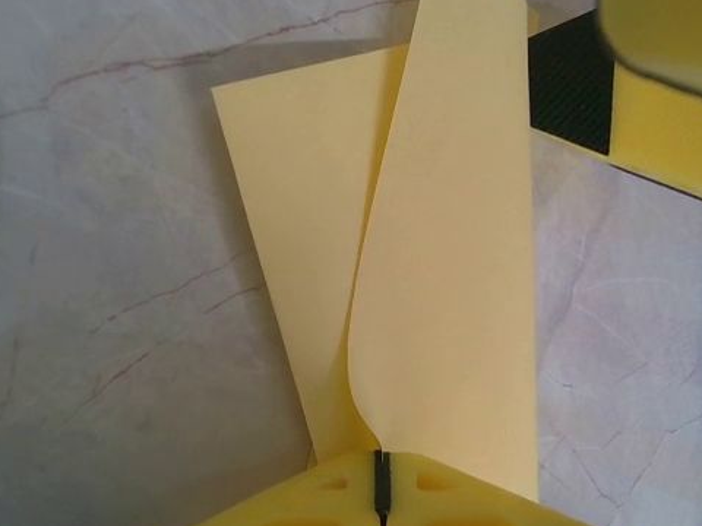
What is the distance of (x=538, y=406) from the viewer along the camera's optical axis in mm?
136

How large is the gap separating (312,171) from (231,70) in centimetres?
1.7

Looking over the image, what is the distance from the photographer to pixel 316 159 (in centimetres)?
8.2

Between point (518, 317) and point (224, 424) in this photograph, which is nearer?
point (224, 424)

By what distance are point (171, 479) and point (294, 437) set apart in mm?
20

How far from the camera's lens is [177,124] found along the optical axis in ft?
0.240

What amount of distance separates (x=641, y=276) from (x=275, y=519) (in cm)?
13.7

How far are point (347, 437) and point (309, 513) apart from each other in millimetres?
20

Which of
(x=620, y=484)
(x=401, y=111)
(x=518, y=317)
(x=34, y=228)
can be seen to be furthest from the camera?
(x=620, y=484)

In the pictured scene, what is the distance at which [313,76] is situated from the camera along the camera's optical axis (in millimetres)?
83

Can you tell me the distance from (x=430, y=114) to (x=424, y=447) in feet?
0.181

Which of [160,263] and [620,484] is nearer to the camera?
[160,263]

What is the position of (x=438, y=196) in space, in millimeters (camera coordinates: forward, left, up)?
(92, -14, 11)

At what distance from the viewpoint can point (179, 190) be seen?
0.074 m

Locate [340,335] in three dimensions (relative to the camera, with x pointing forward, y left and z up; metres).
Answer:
(0.086, 0.002, -0.011)

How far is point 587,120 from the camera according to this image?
0.361 feet

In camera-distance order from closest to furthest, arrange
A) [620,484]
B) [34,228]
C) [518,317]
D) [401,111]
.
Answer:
[34,228], [401,111], [518,317], [620,484]

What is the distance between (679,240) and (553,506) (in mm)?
94

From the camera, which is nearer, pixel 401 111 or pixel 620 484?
pixel 401 111

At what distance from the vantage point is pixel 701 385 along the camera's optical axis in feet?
0.689

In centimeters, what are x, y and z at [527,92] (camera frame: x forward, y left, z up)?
(10.5, -3.3, 3.2)

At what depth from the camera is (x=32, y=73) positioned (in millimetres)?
63

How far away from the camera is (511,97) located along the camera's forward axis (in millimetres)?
101
